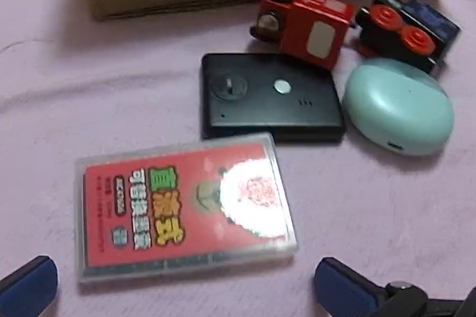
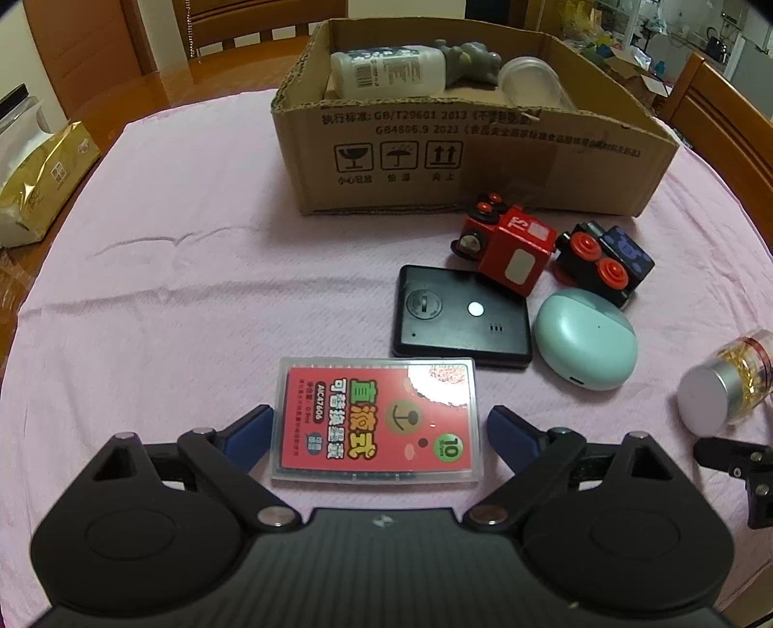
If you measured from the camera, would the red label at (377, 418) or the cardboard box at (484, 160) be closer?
The red label, by the look of it.
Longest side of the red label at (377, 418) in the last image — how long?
Probably 7.9 cm.
